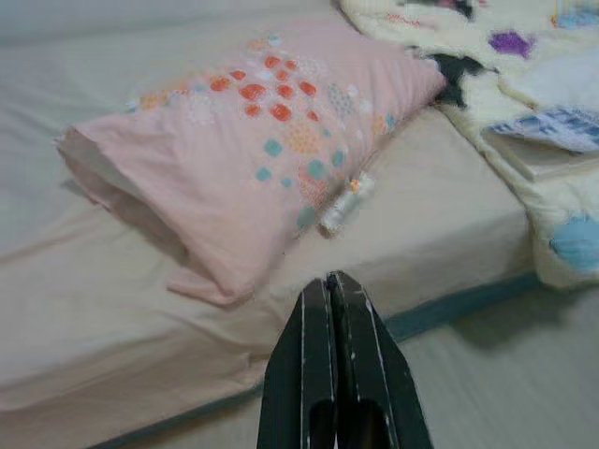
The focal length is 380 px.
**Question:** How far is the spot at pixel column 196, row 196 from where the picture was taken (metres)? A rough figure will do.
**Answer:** 0.52 m

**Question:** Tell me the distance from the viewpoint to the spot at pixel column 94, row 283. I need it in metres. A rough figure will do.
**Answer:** 0.55 m

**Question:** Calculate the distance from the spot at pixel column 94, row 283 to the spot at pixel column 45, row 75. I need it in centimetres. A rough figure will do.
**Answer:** 62 cm

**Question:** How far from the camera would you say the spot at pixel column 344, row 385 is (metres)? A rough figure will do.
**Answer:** 0.07 m

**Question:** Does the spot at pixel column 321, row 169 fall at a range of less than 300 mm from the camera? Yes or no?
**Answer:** No

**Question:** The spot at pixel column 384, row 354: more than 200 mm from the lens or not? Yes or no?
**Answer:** No

